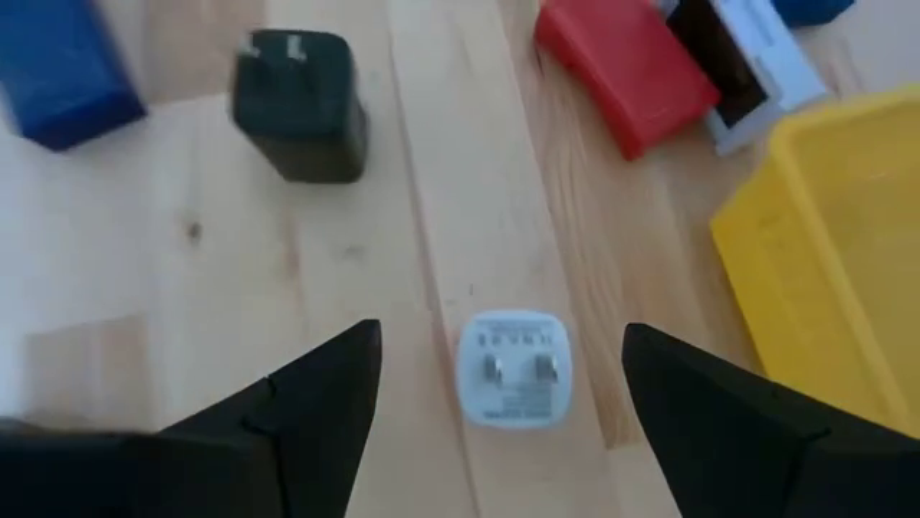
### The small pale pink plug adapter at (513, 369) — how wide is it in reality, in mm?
29mm.

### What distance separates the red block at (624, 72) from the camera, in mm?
157mm.

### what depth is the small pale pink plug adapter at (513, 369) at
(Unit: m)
0.119m.

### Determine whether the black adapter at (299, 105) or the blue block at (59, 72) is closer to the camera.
The black adapter.

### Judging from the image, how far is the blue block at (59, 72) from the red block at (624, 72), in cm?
18.4cm.

